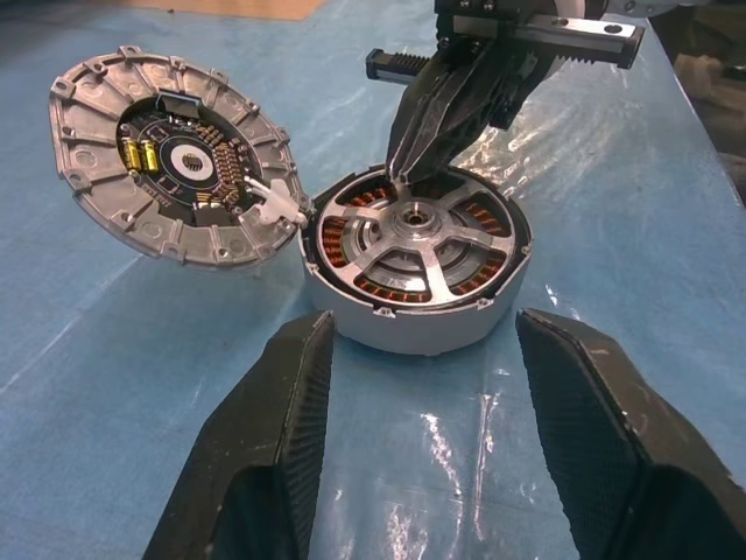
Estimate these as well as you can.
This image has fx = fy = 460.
### Find the true width of the lid.
9.1 centimetres

### Depth of the lid from the viewer?
16.7 centimetres

